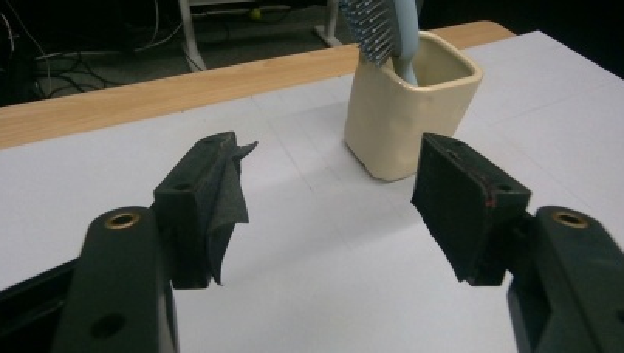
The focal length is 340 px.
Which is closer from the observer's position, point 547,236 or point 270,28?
point 547,236

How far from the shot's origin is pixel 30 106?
0.376m

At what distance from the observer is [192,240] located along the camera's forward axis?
81 millimetres

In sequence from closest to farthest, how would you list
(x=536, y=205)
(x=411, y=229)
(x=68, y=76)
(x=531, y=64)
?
(x=411, y=229), (x=536, y=205), (x=531, y=64), (x=68, y=76)

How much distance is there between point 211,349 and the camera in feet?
0.704

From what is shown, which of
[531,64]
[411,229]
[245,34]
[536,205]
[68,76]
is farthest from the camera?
[245,34]

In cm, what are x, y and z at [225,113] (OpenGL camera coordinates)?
(-9.5, 6.9, -37.0)

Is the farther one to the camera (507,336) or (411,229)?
(411,229)

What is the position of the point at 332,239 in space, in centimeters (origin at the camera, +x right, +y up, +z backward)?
(1.7, -5.2, -27.7)

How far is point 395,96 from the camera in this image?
0.252m

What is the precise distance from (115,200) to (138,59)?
1.566 metres

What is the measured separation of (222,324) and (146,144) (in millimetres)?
195

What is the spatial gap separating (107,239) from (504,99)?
487mm

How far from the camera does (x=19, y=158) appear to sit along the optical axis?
301 mm

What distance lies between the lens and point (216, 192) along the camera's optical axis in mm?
93

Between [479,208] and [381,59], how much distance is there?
0.637 feet

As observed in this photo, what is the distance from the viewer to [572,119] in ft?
1.396

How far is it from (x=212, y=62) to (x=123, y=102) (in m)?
1.356

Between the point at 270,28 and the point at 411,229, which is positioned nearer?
the point at 411,229

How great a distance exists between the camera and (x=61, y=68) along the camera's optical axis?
1493 millimetres

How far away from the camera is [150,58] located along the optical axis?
1606 millimetres

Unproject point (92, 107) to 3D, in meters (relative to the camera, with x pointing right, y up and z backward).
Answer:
(-0.253, 0.079, -0.384)

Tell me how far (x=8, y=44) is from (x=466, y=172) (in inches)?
74.80
